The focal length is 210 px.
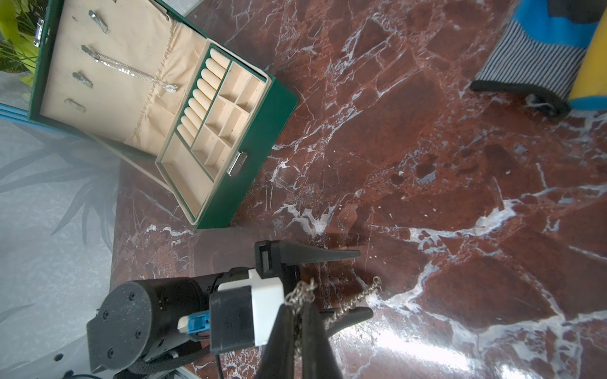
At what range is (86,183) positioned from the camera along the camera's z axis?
0.624m

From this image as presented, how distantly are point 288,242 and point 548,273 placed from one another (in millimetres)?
213

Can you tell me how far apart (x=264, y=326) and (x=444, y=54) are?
28.3 cm

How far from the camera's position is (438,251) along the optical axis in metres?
0.208

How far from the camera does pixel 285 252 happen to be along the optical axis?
0.209 meters

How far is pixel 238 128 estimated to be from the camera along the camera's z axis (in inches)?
11.68

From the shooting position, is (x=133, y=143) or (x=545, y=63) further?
(x=133, y=143)

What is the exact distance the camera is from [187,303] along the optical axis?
18.7cm

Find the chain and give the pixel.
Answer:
(361, 296)

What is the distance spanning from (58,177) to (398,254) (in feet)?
2.752

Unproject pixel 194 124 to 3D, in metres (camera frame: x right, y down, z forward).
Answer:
(-0.168, -0.103, 0.351)

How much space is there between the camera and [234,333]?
12.4cm

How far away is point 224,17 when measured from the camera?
1.386 ft

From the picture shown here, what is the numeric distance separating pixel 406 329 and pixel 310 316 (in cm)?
19.0

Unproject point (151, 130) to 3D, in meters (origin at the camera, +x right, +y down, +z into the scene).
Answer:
(-0.259, -0.102, 0.380)

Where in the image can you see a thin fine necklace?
[131,70]

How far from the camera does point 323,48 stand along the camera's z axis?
11.62 inches

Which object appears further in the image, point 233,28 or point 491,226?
point 233,28

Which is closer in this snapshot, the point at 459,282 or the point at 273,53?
the point at 459,282
